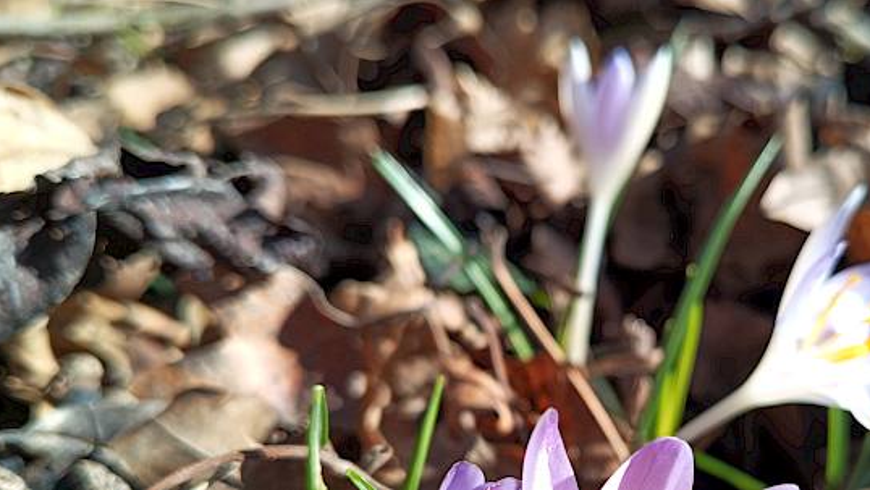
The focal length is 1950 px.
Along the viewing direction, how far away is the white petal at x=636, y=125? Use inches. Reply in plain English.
In this image, the depth of the white petal at x=636, y=125 is roughly 17.2 in.
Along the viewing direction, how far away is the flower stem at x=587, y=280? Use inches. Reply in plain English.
In this image, the depth of the flower stem at x=587, y=280 is roughly 17.3 in.
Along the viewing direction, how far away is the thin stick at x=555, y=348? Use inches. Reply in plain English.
In this image, the depth of the thin stick at x=555, y=348 is roughly 16.8 in.
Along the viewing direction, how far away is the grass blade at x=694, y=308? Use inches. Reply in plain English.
In this image, the depth of the grass blade at x=694, y=308 is roughly 16.3 in.
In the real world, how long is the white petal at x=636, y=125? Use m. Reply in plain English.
In the real world, the longest dimension of the white petal at x=636, y=125 is about 0.036 m.
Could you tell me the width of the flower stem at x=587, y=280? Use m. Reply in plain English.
The flower stem at x=587, y=280 is roughly 0.005 m across.
